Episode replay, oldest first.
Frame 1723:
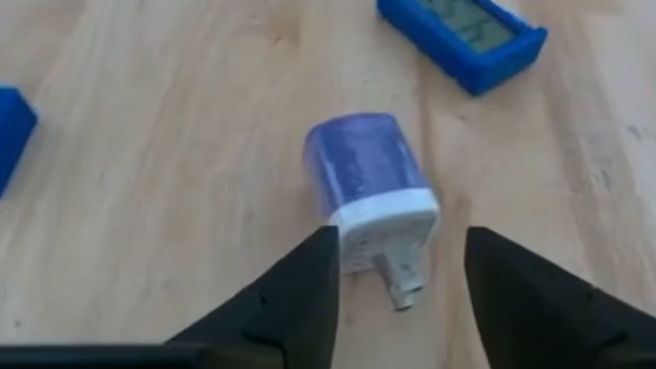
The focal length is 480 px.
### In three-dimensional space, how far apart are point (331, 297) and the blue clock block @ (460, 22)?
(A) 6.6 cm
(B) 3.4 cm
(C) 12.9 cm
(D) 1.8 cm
C

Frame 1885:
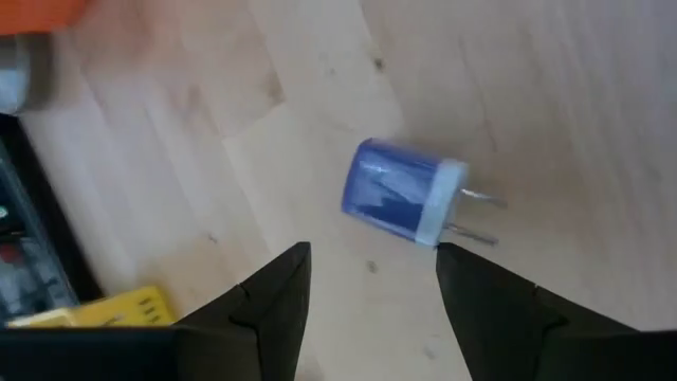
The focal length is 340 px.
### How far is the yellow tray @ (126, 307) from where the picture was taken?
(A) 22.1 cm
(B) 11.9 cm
A

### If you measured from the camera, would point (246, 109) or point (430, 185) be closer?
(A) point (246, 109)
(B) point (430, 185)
B

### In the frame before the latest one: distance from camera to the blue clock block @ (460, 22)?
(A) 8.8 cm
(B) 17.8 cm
B

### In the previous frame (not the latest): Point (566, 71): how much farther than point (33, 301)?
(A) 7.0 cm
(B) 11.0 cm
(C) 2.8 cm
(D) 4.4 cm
D

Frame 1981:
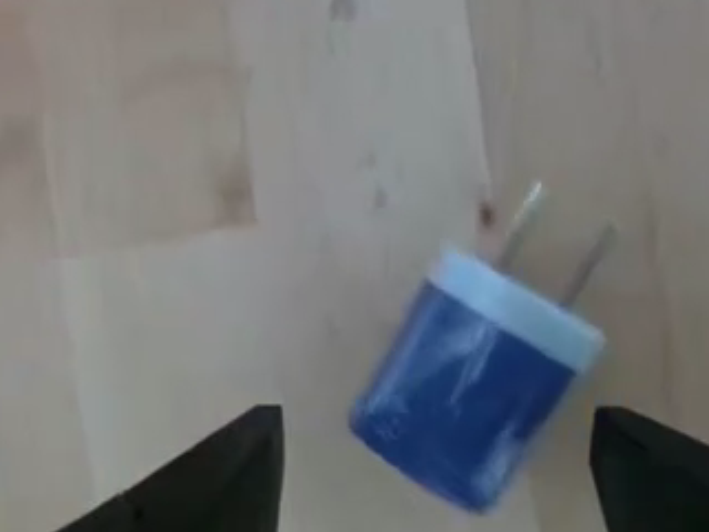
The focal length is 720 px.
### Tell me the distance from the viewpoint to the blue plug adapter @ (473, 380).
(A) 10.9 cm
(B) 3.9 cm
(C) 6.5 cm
A

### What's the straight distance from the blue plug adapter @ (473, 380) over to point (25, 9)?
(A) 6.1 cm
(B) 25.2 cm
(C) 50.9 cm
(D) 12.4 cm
D

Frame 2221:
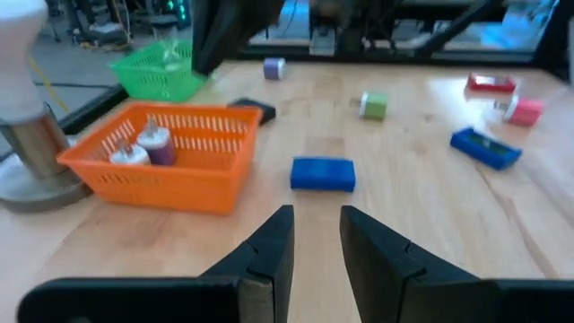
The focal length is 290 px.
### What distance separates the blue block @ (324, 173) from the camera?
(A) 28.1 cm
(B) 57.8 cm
A

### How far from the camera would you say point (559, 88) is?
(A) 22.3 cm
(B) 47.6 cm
B

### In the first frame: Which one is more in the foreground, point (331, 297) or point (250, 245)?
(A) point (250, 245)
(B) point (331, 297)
B

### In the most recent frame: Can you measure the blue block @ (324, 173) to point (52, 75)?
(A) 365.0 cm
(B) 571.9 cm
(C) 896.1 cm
A

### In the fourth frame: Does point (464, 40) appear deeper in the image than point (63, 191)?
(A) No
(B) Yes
B

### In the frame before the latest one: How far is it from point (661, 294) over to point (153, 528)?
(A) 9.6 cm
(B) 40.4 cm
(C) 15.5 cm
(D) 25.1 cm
A

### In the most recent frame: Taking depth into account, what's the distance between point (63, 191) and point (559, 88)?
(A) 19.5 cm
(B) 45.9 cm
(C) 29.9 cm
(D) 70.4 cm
D

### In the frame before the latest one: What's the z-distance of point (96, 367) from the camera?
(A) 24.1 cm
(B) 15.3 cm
B

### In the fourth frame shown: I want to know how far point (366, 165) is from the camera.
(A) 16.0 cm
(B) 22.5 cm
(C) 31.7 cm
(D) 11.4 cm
C

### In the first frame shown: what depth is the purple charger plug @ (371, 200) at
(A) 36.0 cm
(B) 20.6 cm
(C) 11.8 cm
C

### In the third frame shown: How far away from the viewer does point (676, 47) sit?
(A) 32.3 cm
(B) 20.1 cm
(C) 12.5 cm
C

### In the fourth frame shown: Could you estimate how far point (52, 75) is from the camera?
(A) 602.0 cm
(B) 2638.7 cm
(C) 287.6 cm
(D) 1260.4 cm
C

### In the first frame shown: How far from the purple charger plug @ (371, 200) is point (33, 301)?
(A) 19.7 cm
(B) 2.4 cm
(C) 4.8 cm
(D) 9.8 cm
D

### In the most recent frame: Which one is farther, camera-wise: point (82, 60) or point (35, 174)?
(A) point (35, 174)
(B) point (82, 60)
B

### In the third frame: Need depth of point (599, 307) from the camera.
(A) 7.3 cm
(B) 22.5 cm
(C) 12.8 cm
C

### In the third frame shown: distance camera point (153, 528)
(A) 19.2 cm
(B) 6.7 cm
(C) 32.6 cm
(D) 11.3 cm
B

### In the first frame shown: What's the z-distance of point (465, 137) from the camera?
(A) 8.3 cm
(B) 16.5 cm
B

